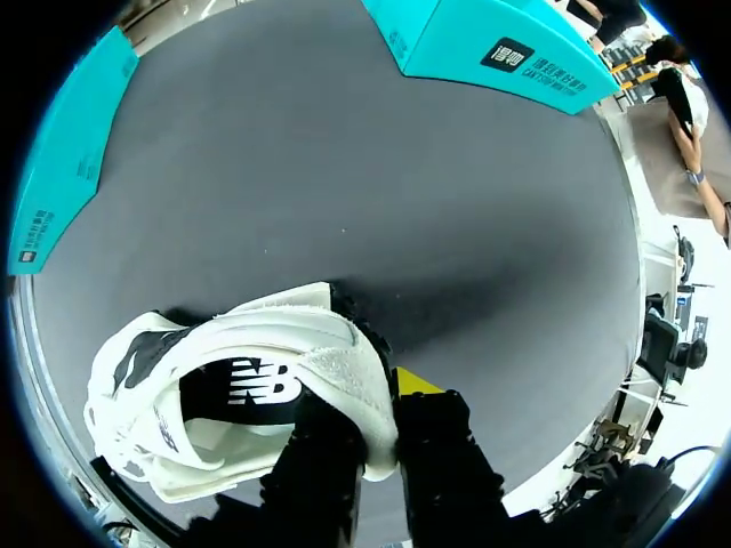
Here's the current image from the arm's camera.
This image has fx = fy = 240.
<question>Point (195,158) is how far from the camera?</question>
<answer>Point (195,158) sits about 15.5cm away.</answer>
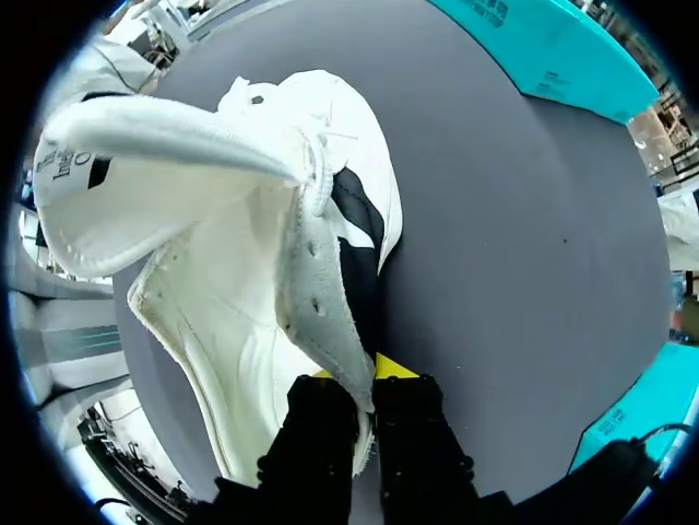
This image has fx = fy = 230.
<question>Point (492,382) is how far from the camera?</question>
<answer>Point (492,382) sits about 15.1cm away.</answer>
